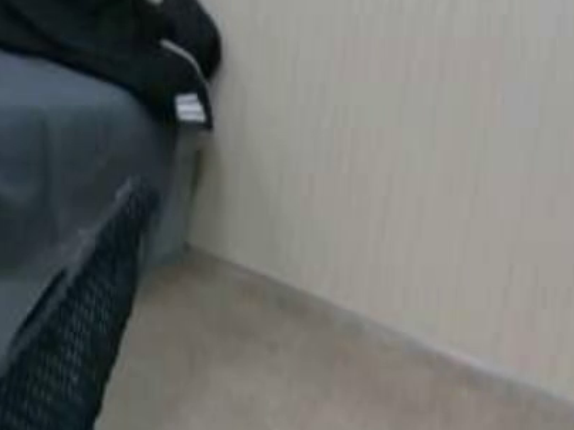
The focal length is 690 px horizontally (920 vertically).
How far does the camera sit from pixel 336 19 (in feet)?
4.337

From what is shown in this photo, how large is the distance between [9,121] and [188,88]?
401 millimetres

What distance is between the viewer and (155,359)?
1.152 meters

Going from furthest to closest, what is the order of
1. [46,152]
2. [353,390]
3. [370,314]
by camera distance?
[370,314]
[353,390]
[46,152]

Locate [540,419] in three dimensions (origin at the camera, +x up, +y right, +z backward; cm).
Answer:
(-27.4, 44.9, -118.2)

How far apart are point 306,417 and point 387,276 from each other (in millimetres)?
359

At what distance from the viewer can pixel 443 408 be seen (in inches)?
45.62

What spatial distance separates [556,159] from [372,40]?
1.228ft

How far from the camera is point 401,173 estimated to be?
131.5cm

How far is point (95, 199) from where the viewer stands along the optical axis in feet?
3.630

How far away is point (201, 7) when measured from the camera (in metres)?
1.417

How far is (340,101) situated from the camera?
1343 millimetres

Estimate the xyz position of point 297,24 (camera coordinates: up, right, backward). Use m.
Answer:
(0.270, 0.025, -1.354)

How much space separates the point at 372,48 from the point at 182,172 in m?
0.405

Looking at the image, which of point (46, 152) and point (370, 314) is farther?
point (370, 314)

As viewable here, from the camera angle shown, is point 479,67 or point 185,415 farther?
point 479,67

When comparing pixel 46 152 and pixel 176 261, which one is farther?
pixel 176 261

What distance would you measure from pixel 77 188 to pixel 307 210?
1.565 ft

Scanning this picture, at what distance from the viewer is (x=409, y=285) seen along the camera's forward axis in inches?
52.76

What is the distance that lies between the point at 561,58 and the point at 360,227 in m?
0.448

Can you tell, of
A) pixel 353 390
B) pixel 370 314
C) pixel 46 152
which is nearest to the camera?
pixel 46 152

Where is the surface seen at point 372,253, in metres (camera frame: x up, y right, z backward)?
(-0.058, 0.171, -1.361)

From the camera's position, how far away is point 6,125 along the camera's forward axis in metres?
0.945
